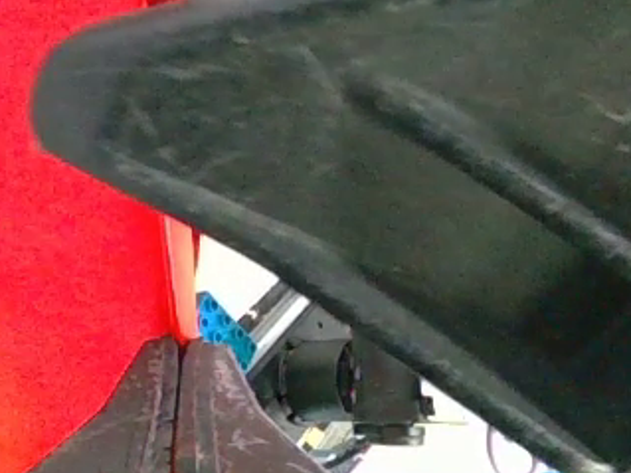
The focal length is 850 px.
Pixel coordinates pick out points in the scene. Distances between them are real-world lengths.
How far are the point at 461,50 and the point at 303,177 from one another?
2.1 centimetres

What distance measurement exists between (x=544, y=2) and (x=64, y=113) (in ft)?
0.158

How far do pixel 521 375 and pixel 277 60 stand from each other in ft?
0.157

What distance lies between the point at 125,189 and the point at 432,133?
0.033 m

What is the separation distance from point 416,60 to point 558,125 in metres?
0.017

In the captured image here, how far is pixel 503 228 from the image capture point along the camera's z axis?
99 millimetres

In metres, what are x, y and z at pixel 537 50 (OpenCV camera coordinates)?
(0.021, -0.018, 0.086)

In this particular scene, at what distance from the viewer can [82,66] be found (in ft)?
0.276

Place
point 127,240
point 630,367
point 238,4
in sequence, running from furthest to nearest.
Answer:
point 127,240 > point 630,367 > point 238,4

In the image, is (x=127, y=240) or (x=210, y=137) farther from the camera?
(x=127, y=240)

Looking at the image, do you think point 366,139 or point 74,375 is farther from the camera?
point 74,375

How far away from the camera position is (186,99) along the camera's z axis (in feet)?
0.284

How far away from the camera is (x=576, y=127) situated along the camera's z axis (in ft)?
0.300

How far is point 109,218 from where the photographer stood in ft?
0.455

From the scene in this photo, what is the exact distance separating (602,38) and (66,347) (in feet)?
0.352

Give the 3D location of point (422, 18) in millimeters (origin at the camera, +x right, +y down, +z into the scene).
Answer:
(10, -21, 83)

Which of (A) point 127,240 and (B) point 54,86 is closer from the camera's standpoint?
(B) point 54,86

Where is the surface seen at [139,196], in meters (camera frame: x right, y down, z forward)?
(-0.020, -0.004, 0.093)

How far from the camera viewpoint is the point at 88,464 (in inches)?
3.36

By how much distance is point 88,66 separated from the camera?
8.4 cm

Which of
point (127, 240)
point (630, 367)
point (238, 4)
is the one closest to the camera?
point (238, 4)

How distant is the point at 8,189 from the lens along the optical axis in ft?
0.454

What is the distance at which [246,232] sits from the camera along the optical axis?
0.313 feet
